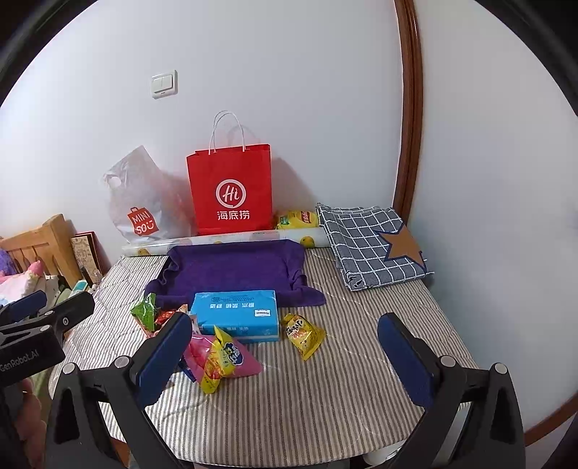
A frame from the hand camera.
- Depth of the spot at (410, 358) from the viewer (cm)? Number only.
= 7.2
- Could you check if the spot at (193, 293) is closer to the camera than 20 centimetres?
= No
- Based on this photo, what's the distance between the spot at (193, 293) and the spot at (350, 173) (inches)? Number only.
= 23.8
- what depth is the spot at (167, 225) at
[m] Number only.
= 0.583
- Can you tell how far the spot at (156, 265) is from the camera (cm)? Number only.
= 56.5
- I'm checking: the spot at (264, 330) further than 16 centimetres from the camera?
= Yes
